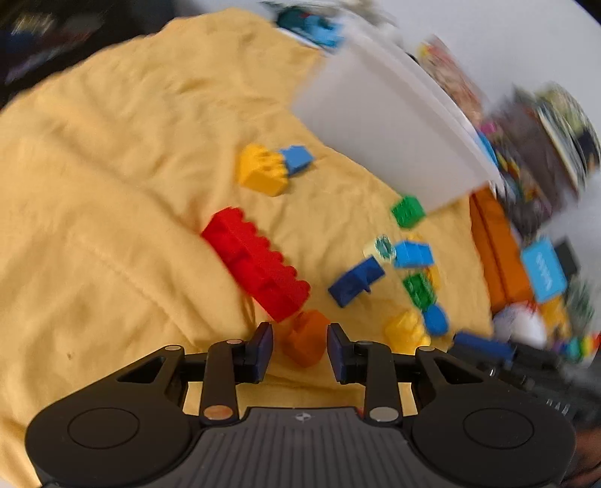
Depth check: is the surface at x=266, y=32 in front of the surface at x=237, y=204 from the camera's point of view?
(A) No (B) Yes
(A)
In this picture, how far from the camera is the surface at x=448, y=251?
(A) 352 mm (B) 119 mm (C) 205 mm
(A)
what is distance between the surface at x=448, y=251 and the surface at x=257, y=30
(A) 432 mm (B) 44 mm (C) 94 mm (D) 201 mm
(A)
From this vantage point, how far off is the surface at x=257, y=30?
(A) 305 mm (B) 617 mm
(A)
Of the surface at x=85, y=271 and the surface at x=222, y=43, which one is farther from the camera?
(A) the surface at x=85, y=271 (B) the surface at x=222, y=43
(B)
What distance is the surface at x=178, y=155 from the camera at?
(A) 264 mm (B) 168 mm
(B)
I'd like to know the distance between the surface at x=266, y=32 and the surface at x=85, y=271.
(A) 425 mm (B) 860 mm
(A)
